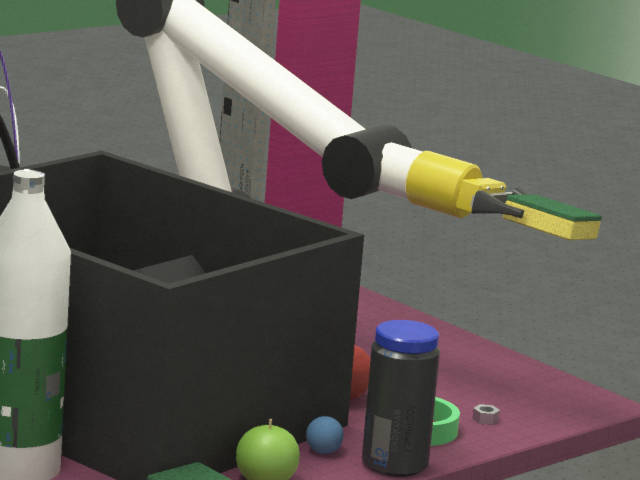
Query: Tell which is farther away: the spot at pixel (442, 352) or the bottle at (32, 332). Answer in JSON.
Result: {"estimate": "spot at pixel (442, 352)"}
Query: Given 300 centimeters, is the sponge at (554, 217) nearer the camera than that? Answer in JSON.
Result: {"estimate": true}
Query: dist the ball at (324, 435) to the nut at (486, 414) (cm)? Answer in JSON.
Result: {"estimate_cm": 23}
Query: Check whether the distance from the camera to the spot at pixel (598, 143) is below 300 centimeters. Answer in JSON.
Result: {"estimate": false}
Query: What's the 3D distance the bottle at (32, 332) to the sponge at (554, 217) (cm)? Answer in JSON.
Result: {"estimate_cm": 61}
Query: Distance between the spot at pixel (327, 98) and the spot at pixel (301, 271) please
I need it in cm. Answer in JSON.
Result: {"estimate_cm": 125}
